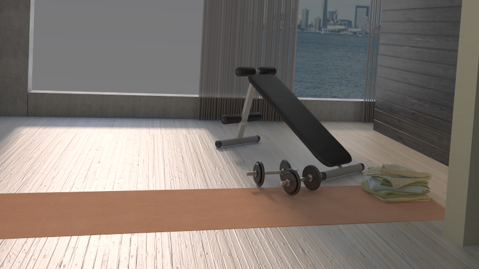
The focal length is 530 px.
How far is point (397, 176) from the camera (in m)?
3.66
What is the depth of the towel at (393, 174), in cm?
367.8
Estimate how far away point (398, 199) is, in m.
3.65
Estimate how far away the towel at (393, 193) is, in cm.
367.1
